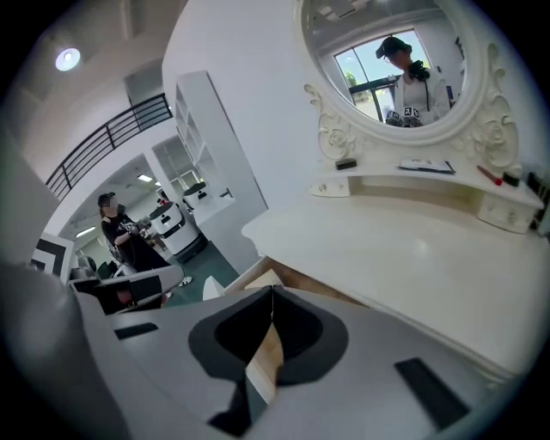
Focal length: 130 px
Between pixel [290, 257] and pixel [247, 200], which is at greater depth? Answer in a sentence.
The more distant is pixel [247, 200].

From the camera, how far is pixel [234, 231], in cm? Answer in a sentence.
Its depth is about 107.3 cm.

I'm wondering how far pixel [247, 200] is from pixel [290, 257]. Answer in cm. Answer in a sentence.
It comes to 88.0 cm.

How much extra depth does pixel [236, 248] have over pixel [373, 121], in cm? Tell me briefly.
84.7 cm farther.

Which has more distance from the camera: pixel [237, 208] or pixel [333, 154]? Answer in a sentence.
It would be pixel [237, 208].

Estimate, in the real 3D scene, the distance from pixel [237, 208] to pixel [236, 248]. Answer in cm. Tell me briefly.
About 35.8 cm.

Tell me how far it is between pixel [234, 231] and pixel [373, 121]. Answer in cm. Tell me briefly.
Best guess: 108.8 cm.

